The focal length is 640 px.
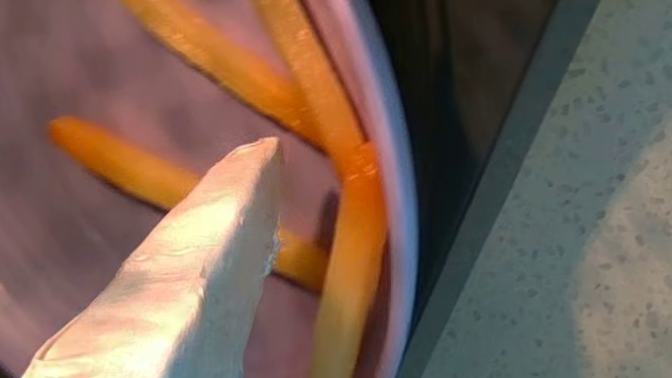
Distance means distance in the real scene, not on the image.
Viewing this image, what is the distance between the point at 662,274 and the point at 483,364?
0.260 ft

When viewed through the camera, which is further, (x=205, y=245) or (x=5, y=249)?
(x=5, y=249)

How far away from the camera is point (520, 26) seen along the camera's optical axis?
119 millimetres

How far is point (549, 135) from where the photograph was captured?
182 millimetres

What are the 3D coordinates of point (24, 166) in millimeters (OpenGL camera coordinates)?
(-93, 7, -212)

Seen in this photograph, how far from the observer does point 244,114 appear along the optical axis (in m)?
0.15

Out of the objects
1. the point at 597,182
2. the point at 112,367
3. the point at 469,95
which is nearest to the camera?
the point at 112,367

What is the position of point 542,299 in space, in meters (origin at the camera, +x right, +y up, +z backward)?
(0.069, -0.037, -0.204)

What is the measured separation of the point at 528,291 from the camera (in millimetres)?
207

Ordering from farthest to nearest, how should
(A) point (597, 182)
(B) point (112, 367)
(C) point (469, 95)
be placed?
1. (A) point (597, 182)
2. (C) point (469, 95)
3. (B) point (112, 367)

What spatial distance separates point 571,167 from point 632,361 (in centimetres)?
6.8

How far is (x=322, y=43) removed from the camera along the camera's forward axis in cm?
12.1

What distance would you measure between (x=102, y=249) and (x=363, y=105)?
124 millimetres

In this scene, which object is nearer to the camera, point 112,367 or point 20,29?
point 112,367

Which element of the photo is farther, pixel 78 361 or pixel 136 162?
pixel 136 162

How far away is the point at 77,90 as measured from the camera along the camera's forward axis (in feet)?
0.61

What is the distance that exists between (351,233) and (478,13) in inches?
1.95

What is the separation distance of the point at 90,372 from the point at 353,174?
59 millimetres

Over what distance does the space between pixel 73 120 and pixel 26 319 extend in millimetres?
71

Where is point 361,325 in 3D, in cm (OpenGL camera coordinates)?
(0.6, -2.8, -12.9)

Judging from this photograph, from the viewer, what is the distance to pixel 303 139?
0.14 m

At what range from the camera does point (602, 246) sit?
185mm

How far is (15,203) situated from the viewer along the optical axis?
218 millimetres
